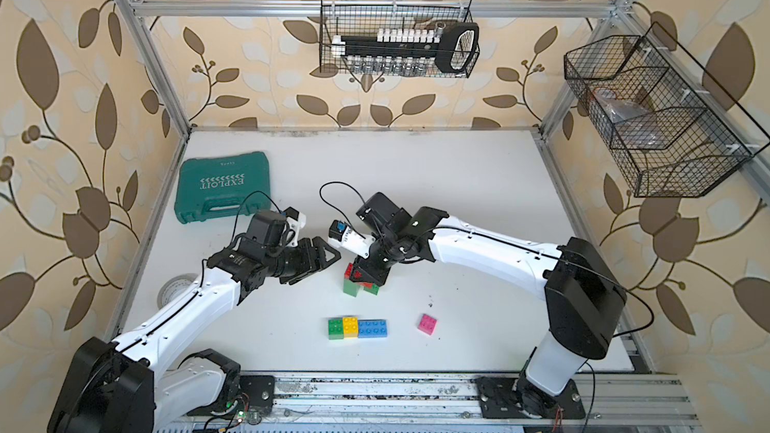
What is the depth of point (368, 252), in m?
0.752
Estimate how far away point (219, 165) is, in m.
1.076
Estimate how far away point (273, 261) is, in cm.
69.1
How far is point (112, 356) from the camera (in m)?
0.440
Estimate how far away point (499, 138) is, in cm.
123.3
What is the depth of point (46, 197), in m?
0.707
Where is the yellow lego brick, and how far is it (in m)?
(351, 323), 0.816 m
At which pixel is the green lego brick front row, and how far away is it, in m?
(335, 325), 0.816 m
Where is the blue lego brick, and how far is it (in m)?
(367, 329), 0.827 m
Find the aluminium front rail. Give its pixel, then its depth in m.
(327, 398), 0.767 m
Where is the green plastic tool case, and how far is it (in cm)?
(216, 187), 102.8 cm
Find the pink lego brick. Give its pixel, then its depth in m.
(427, 324), 0.830 m
